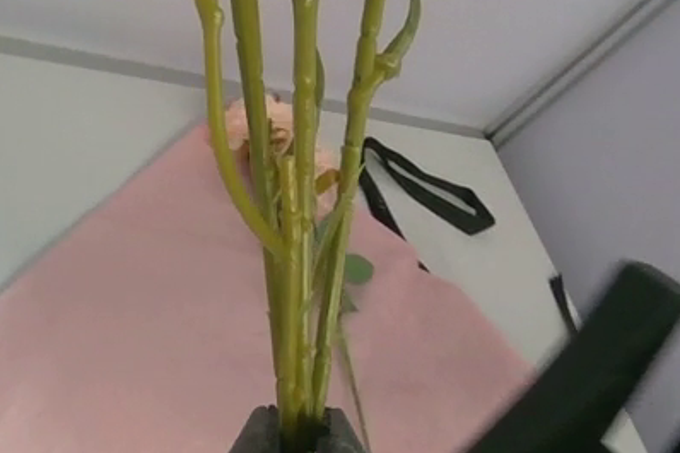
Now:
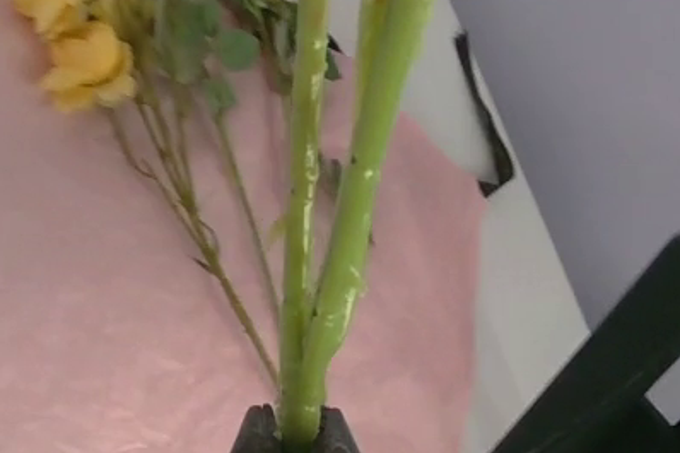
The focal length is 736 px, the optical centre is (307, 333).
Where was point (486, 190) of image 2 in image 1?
hidden
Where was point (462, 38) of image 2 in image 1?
[558, 272]
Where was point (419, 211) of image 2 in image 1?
hidden
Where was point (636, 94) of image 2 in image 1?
out of view
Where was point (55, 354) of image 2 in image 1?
out of view
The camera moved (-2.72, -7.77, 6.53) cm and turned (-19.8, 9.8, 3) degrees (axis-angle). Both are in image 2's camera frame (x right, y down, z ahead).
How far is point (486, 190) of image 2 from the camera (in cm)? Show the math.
In image 1: hidden, so can't triangulate
Depth by eye ≈ 79.6 cm
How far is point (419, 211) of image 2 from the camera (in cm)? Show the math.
In image 1: hidden, so can't triangulate
Depth by eye ≈ 70.0 cm
